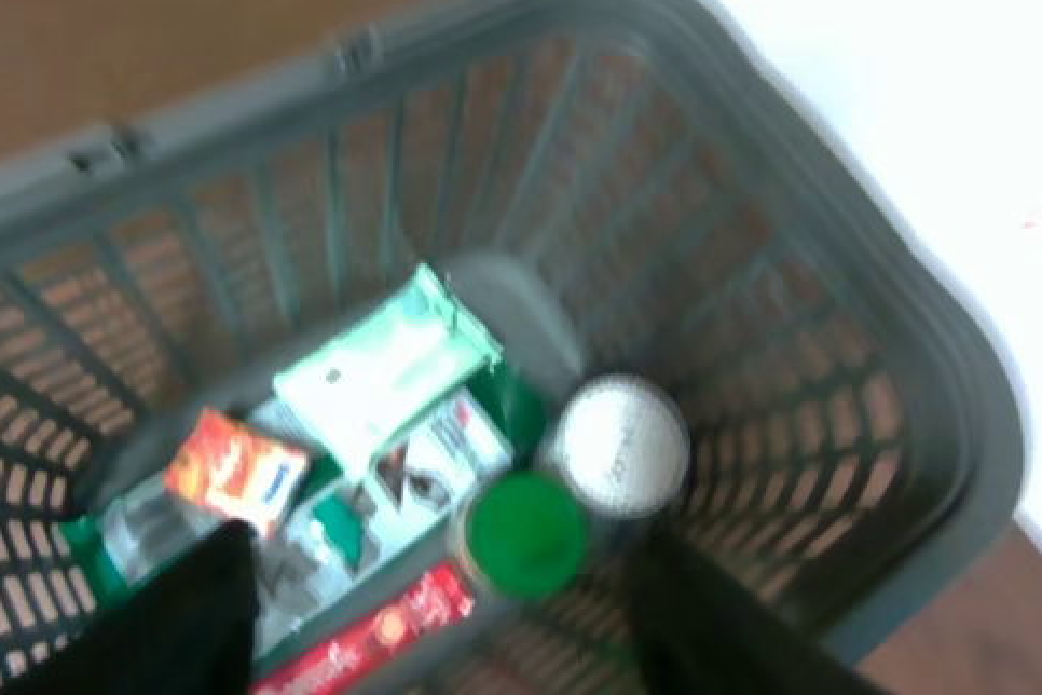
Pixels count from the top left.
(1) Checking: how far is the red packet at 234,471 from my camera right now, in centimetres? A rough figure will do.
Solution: Its depth is about 42 cm.
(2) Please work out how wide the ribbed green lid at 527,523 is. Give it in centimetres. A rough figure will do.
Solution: Approximately 7 cm.
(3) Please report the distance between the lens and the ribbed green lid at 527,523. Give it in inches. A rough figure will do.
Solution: The depth is 15 in.
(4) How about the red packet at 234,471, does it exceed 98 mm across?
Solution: no
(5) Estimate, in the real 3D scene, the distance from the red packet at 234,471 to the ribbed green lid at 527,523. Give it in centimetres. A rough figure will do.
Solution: I get 18 cm.
